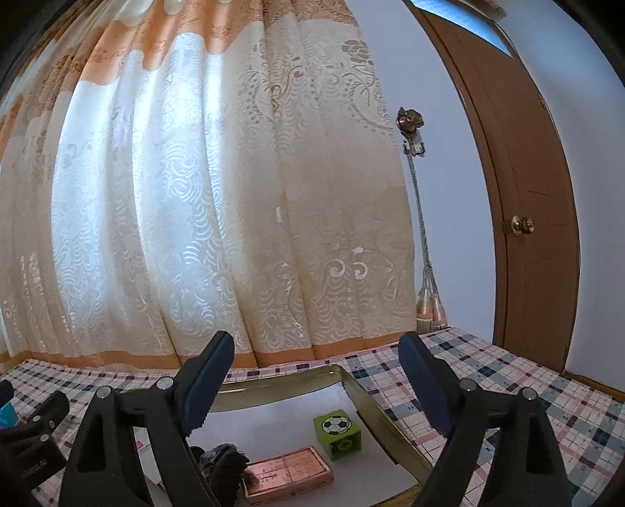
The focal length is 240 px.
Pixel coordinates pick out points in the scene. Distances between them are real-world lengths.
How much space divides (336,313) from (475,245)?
16.28 inches

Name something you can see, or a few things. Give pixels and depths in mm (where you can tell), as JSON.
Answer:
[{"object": "copper plate", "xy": [287, 473], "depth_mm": 142}, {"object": "green cube", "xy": [337, 433], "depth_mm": 175}, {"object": "tin", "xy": [374, 413], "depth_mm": 192}, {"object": "brown door", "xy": [524, 218]}, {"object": "tassel cord", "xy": [427, 296]}]

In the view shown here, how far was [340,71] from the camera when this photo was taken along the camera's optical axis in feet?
1.077

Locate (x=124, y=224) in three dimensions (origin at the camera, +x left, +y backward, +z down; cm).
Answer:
(32.4, -30.7, -7.6)

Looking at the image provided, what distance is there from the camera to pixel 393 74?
1.465ft

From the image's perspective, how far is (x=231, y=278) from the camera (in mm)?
368

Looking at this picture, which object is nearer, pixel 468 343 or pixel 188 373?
pixel 188 373

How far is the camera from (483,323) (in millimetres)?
536

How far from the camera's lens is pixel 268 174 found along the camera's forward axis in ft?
1.148

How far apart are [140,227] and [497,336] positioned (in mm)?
929

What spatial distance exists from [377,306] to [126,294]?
1.485 feet

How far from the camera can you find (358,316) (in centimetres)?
40.3

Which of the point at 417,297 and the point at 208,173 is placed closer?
the point at 208,173

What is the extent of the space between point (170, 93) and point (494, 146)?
0.843 metres

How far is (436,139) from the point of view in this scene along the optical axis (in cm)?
47.3

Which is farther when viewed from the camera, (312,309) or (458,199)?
(458,199)

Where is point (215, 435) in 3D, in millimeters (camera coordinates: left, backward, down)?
(113, -204, 188)

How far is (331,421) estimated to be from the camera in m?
0.193
